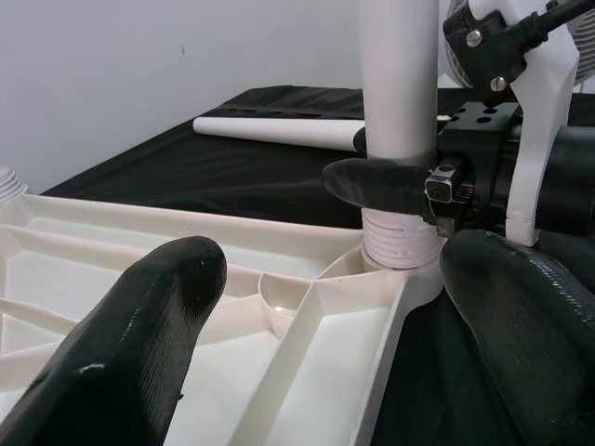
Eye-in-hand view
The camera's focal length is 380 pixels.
* **depth reading for pixel (x=482, y=232):** 4in
* **pixel (x=111, y=181) distance from lens:** 19in
* **pixel (x=277, y=145) to pixel (x=173, y=207) straight line:** 6in
* **distance from camera to pixel (x=478, y=234):** 4in
* **pixel (x=111, y=181) ↔ pixel (x=482, y=232) distance:** 19in
* **camera range gap pixel (x=173, y=207) over pixel (x=162, y=319):** 13in
